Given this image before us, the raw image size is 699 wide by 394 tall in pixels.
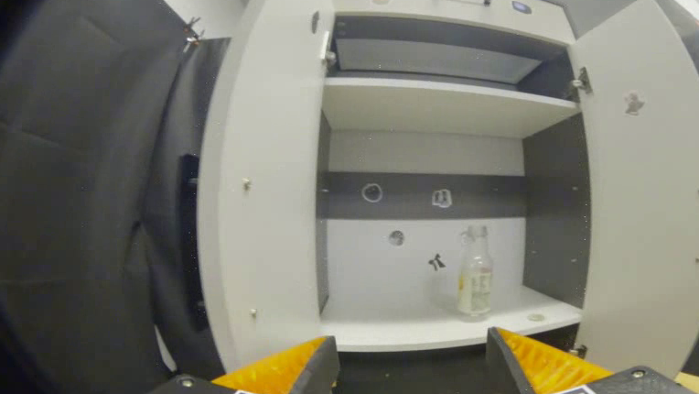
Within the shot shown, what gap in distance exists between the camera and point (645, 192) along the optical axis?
25.9cm

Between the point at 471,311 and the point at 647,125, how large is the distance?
0.476 m

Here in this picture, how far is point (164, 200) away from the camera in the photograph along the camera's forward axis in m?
0.875

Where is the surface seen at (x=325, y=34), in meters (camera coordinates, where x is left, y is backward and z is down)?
(0.050, -0.397, -0.288)

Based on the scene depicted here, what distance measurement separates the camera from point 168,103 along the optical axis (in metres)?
0.953

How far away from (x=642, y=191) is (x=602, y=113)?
184 mm

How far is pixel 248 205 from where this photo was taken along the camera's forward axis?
193 millimetres

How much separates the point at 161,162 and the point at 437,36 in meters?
0.978

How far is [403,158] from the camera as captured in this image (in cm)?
68.5

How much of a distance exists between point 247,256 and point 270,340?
3.41 inches

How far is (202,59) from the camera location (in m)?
1.024

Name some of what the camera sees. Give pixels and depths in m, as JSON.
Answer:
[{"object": "bottle", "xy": [474, 270], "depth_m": 0.466}]

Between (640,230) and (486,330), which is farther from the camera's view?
(486,330)

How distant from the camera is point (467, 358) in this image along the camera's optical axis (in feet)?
1.939

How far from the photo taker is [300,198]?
342 millimetres

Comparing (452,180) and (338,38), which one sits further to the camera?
(452,180)

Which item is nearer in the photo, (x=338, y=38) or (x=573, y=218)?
(x=573, y=218)

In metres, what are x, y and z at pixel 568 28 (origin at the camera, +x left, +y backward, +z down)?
(-0.462, -0.406, -0.430)
